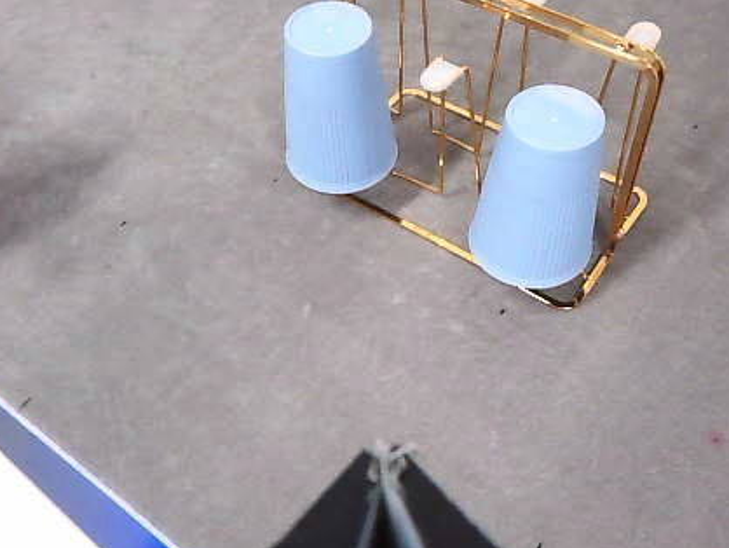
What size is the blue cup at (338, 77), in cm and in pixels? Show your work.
Actual span ≈ 11.9 cm
Edges: (335, 0), (343, 192)
Apparent span = √((343 − 335)² + (192 − 0)²) = 192 px
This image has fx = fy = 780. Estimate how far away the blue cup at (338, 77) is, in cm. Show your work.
Distance from the camera = focal length × actual span ÷ apparent span = 780 × 11.9 ÷ 192 = 48.3 cm
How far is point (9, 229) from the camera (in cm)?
60.5
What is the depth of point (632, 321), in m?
0.537
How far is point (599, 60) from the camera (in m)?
0.675
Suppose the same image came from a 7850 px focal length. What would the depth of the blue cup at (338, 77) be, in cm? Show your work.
Distance from the camera = focal length × actual span ÷ apparent span = 7850 × 11.9 ÷ 192 = 486.5 cm
